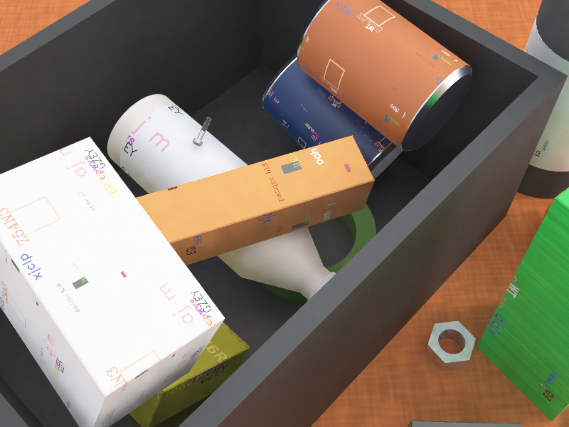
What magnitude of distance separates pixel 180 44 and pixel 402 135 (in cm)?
23.0

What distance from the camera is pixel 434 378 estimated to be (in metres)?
0.527

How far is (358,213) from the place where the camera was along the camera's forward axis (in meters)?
0.580

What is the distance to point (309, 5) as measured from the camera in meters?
0.596

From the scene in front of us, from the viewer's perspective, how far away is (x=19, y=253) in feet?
1.059

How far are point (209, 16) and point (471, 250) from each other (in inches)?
11.87

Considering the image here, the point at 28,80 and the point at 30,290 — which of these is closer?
the point at 30,290

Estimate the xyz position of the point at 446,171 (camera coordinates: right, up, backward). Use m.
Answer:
(0.098, 0.025, -0.424)

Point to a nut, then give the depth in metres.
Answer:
(457,336), 0.536 metres

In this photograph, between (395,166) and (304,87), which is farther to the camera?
(395,166)

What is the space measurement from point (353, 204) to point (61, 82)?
0.781ft

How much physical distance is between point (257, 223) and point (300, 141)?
0.134 m

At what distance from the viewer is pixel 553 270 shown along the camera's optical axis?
1.341ft

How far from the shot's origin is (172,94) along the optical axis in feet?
2.078

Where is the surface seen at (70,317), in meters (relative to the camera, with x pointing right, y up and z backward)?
(-0.097, -0.047, -0.316)

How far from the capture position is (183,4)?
1.889 ft

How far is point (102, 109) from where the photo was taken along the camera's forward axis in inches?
22.69

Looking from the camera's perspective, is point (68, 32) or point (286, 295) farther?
point (286, 295)

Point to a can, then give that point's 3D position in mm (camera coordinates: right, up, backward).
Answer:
(383, 69), at (67, 97, -470)
